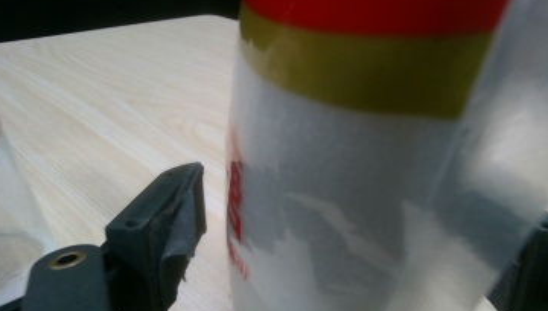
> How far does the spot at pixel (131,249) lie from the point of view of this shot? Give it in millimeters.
66 millimeters.
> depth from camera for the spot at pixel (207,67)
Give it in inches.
17.1 inches.
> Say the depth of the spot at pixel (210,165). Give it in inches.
10.1 inches.
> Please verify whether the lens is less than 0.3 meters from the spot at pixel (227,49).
Nope.
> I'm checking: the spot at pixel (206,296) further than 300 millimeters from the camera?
Nope.
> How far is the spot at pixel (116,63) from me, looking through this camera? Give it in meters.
0.434 meters.
